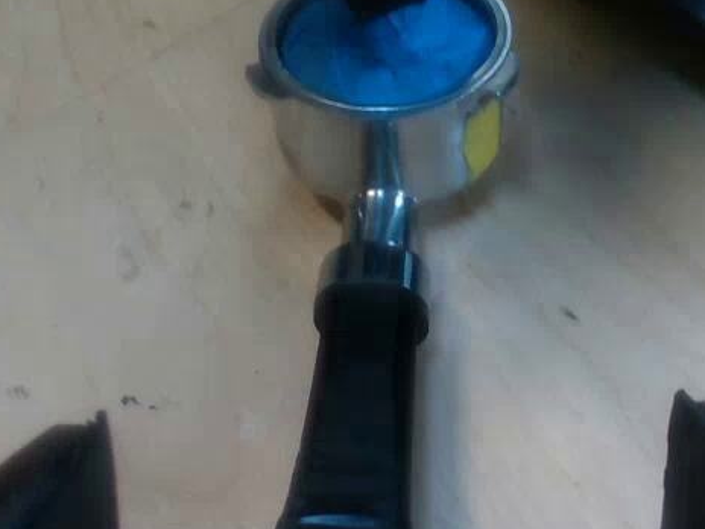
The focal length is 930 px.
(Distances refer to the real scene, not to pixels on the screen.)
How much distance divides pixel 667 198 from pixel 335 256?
0.089m

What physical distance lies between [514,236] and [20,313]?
0.405ft

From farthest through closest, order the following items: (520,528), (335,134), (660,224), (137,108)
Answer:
(137,108) > (660,224) > (335,134) > (520,528)

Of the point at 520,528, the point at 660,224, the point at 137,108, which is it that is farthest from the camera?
the point at 137,108

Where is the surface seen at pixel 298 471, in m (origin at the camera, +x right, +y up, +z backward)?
(-0.010, -0.038, -0.171)

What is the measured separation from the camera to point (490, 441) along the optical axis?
0.200 m

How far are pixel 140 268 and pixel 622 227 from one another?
0.121 meters

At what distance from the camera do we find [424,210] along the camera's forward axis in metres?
0.240

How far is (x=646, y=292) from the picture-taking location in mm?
219

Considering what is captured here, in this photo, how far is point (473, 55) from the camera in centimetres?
21.3

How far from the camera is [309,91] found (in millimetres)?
206

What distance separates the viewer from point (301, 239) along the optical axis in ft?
0.780

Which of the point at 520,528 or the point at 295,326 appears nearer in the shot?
the point at 520,528

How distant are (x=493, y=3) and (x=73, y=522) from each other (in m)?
0.164

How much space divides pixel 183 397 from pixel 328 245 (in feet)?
0.174

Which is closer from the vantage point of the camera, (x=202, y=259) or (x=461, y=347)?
(x=461, y=347)

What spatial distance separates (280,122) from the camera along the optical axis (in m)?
0.218

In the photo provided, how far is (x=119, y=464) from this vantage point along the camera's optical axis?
0.206 meters

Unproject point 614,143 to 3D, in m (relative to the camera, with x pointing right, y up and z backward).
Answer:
(0.070, 0.032, -0.247)

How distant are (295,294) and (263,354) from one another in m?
0.018

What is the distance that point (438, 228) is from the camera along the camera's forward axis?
236 millimetres

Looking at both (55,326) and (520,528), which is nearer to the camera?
(520,528)

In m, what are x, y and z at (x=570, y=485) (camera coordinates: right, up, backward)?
(0.046, -0.047, -0.193)
